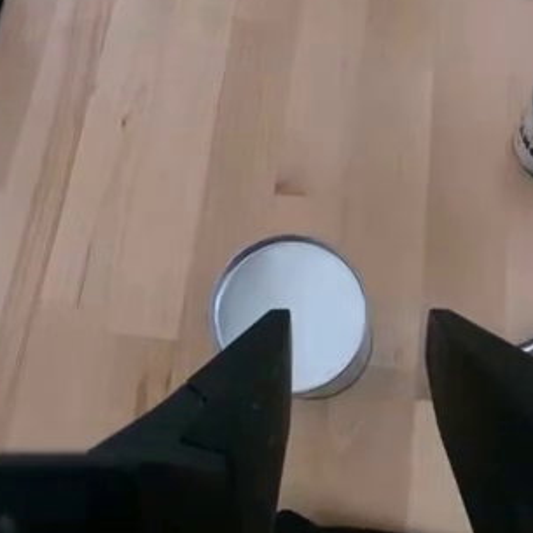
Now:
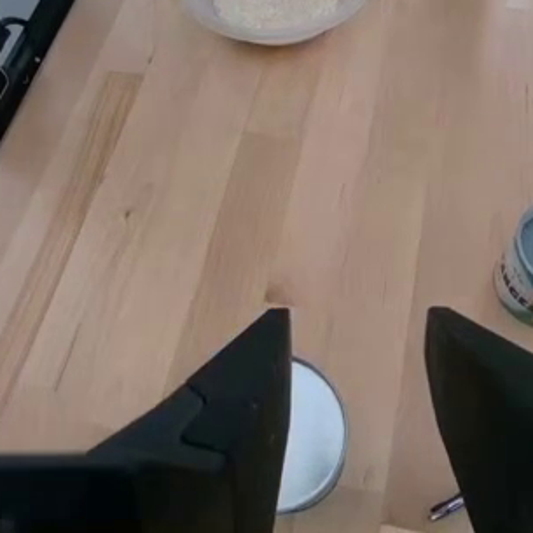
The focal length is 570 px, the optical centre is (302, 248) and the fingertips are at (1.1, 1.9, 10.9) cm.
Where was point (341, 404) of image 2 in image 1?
[361, 287]
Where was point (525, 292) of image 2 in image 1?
out of view
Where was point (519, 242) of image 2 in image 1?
out of view
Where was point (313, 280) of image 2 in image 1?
[323, 165]
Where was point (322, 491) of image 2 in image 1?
[351, 374]
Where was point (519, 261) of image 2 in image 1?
out of view
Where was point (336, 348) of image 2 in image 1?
[353, 234]
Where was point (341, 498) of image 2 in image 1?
[372, 378]
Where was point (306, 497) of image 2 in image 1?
[335, 378]
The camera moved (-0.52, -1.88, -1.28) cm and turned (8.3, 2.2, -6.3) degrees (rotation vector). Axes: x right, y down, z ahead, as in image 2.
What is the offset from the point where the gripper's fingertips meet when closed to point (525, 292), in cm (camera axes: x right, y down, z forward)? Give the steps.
Same point in image 1: out of view, so can't triangulate
Depth ~ 33.2 cm
Right of the camera = (x - centre x) * depth / focal length = (525 - 302) * 33.2 / 570 = 13.0 cm
Down from the camera = (y - centre y) * depth / focal length = (292 - 248) * 33.2 / 570 = 2.6 cm
Offset = (right, down, depth) - fingertips = (13.0, 2.6, 33.2) - (1.1, 1.9, 10.9) = (11.9, 0.7, 22.3) cm
Between the fingers? no
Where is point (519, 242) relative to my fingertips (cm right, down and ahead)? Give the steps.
Same point in image 1: out of view, so can't triangulate
Depth ~ 32.3 cm
Right of the camera = (x - centre x) * depth / focal length = (519 - 302) * 32.3 / 570 = 12.3 cm
Down from the camera = (y - centre y) * depth / focal length = (242 - 248) * 32.3 / 570 = -0.3 cm
Offset = (right, down, depth) - fingertips = (12.3, -0.3, 32.3) - (1.1, 1.9, 10.9) = (11.2, -2.2, 21.4) cm
Between the fingers? no
